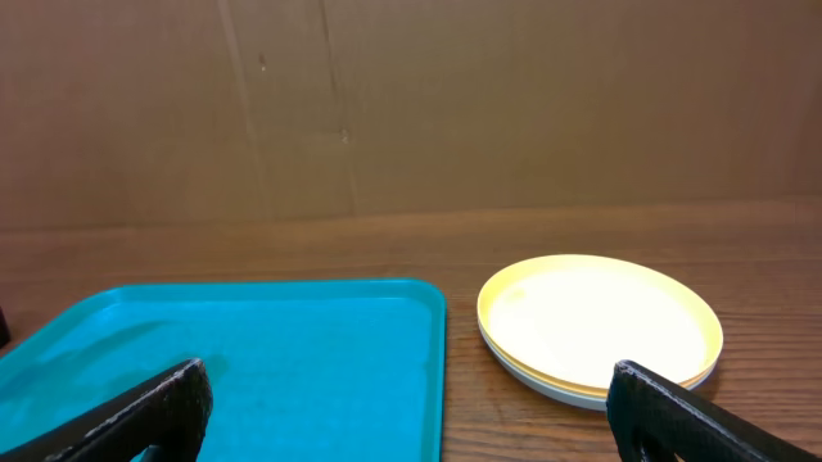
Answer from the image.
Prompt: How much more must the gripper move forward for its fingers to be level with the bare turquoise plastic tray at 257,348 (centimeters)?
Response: 23.4 centimetres.

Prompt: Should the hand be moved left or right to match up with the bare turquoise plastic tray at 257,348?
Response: Left.

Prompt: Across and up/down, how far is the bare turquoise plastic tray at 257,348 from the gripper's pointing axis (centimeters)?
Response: Left by 14.1 centimetres, down by 19.1 centimetres.

